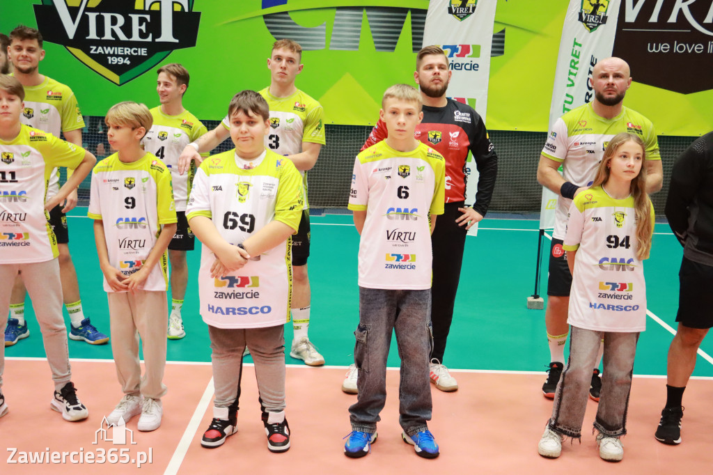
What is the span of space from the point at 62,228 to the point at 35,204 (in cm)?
129

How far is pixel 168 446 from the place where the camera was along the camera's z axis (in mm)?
3412

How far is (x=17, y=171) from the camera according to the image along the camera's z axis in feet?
11.5

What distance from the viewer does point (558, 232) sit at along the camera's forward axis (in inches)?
164

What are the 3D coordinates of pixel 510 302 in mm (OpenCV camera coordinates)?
(1536, 651, 6285)

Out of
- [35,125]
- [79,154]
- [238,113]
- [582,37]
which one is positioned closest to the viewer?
[238,113]

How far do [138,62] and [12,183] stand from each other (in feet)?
22.3

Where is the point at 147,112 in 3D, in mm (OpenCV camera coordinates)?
(-1198, -718, 3609)

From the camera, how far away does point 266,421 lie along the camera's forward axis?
11.5ft

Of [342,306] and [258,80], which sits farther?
[258,80]

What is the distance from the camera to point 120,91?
974 centimetres

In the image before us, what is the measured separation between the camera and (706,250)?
360cm

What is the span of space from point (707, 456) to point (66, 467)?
343cm

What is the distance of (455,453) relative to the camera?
346cm

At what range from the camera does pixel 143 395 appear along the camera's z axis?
12.0 ft

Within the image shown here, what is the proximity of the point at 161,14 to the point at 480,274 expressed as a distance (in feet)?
20.6

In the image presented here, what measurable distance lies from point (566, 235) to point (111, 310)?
103 inches

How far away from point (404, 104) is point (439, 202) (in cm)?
60

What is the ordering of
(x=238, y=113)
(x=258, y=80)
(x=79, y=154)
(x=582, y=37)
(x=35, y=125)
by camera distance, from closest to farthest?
(x=238, y=113), (x=79, y=154), (x=35, y=125), (x=582, y=37), (x=258, y=80)

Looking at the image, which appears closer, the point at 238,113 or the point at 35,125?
the point at 238,113

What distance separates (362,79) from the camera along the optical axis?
9.76 m

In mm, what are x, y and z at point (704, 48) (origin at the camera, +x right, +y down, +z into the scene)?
(5331, -2898, 9633)

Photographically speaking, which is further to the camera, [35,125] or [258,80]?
[258,80]
